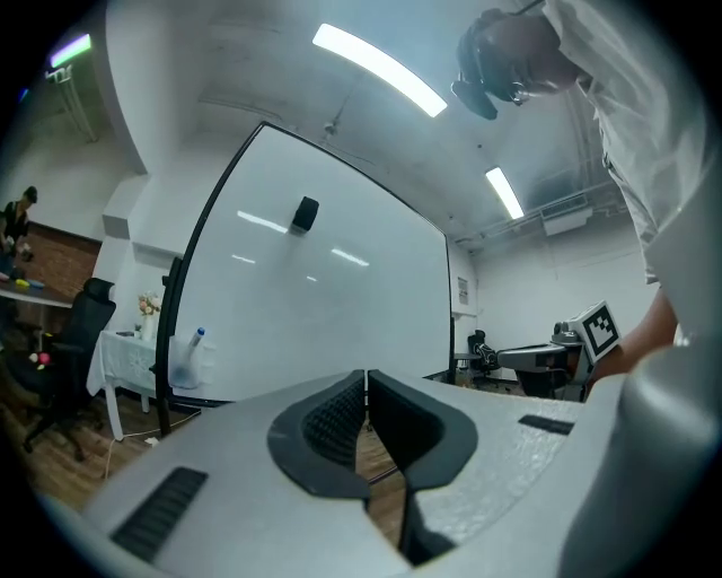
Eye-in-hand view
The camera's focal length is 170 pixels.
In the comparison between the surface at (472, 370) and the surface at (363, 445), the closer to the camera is the surface at (363, 445).
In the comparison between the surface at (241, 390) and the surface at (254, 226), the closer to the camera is the surface at (241, 390).
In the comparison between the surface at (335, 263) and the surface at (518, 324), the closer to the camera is the surface at (335, 263).
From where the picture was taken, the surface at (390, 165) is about 2.22 m away.
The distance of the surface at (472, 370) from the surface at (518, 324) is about 1.41 m.
